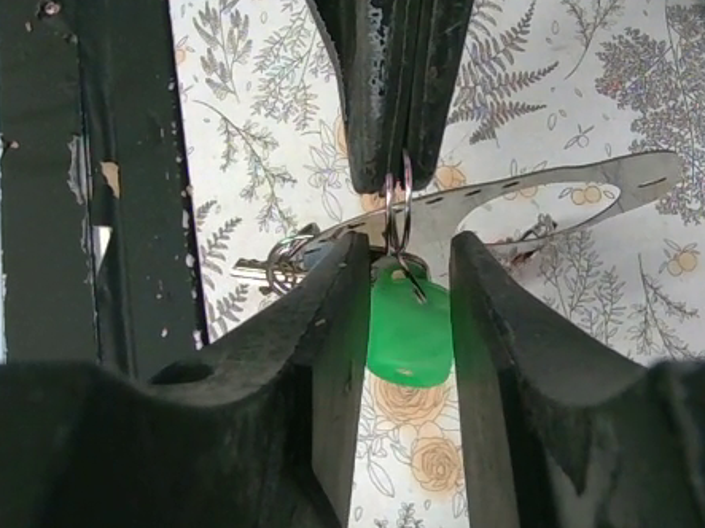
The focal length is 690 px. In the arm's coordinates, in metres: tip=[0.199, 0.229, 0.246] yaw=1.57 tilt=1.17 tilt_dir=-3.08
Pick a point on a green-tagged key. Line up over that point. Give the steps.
Green-tagged key: pixel (417, 328)
Where the gripper would land: (470, 321)
Offset right in the image: about -0.001 m
Offset up in the image: about -0.015 m
Image right, in the arm's axes = (cos(yaw), sin(yaw)) = (cos(1.57), sin(1.57)) = (0.001, 1.000)
Image up, in the arm's axes = (-sin(yaw), cos(yaw)) = (-1.000, 0.001)
Move = offset right * image right + offset up * image up = -0.001 * (0.001, 1.000) + (-0.015) * (-1.000, 0.001) = (0.015, -0.001) m
Target = tip + move = (0.199, 0.229) + (0.015, -0.001) = (0.214, 0.228) m
Length of the move = sqrt(0.015^2 + (-0.001)^2) = 0.015 m
Lined up before the move (within 0.02 m)? 0.015 < 0.02, so yes
